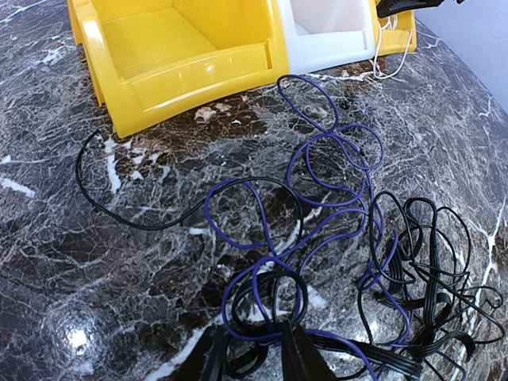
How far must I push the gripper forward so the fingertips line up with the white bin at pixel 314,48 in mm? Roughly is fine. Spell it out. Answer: One hundred forty-six millimetres.
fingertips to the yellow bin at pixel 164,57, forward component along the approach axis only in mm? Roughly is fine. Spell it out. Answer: One hundred sixty millimetres.
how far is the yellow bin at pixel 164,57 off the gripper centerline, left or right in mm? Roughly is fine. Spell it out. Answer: Seventy millimetres to the left.
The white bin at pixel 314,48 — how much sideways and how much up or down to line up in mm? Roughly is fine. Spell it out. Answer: Forty-seven millimetres to the right / one hundred twelve millimetres up.
